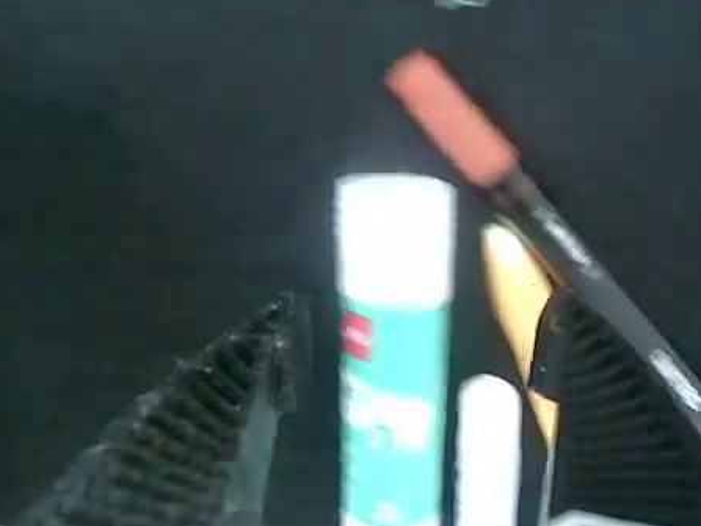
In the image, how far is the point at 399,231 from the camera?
0.429ft

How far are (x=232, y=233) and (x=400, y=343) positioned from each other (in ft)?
0.133

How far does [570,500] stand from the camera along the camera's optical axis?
8.6cm

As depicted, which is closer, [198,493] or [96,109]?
[198,493]

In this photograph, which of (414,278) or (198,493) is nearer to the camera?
(198,493)

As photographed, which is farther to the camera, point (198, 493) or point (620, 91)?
point (620, 91)

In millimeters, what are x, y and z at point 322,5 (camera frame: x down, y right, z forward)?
(-48, -5, 132)

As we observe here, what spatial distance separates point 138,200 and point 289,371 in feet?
0.157

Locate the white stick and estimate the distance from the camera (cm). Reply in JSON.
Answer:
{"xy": [485, 489], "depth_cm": 16.0}

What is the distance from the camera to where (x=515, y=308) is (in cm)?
14.3

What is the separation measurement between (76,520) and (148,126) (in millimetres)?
77

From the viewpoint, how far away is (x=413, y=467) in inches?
5.74

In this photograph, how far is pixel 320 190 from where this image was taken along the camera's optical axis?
14.3cm

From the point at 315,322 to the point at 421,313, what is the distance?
2.7 cm

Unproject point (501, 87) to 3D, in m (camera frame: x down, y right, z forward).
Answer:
(-0.034, 0.029, 0.137)

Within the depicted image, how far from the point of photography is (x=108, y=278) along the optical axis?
148 mm

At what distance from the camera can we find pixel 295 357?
0.127 meters

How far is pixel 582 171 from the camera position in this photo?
142mm
